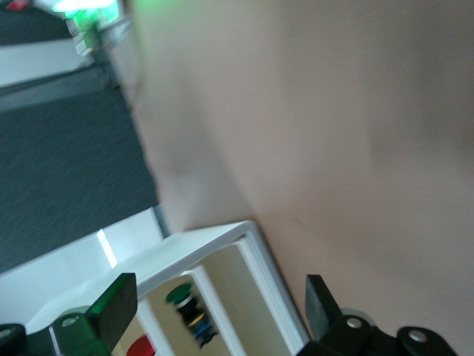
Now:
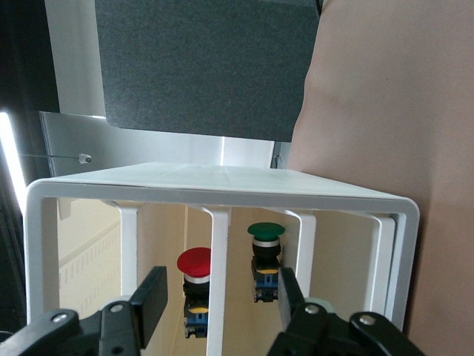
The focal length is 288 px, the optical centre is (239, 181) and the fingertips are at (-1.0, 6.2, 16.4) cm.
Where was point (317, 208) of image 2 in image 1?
[199, 259]
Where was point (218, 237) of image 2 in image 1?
[147, 320]
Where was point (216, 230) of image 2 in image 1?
[144, 315]
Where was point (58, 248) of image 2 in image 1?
out of view
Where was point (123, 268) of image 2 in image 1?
out of view
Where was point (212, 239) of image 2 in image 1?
[144, 323]
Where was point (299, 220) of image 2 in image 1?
[194, 273]
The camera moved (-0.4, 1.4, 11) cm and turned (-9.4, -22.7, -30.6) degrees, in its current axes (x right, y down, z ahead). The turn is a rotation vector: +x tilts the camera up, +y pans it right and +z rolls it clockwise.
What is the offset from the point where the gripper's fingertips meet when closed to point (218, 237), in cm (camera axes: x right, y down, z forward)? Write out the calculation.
In image 1: (147, 320)
Lens distortion: small
Corrected for the turn = (147, 320) rotated by (9.4, 22.7, 30.6) degrees = (222, 230)
Parallax in y = 230 − 237 = -7 px, too small to triangulate
Depth by eye ≈ 21.7 cm
Right of the camera = (x − centre x) × depth ÷ focal length = (218 − 239) × 21.7 ÷ 288 = -1.6 cm
Down from the camera = (y − centre y) × depth ÷ focal length = (237 − 181) × 21.7 ÷ 288 = 4.2 cm
Offset = (right, down, depth) − fingertips = (-1.6, 4.2, 21.7) − (-1.0, 6.2, 16.4) = (-0.6, -2.0, 5.3) cm
Between the fingers? no
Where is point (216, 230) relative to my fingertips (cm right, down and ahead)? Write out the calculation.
In image 1: (144, 315)
Lens distortion: small
Corrected for the turn = (144, 315) rotated by (9.4, 22.7, 30.6) degrees = (222, 225)
Parallax in x = 222 − 216 = 6 px, too small to triangulate
Depth by eye ≈ 21.6 cm
Right of the camera = (x − centre x) × depth ÷ focal length = (216 − 239) × 21.6 ÷ 288 = -1.7 cm
Down from the camera = (y − centre y) × depth ÷ focal length = (230 − 181) × 21.6 ÷ 288 = 3.7 cm
Offset = (right, down, depth) − fingertips = (-1.7, 3.7, 21.6) − (-1.0, 6.2, 16.4) = (-0.7, -2.5, 5.2) cm
Between the fingers? no
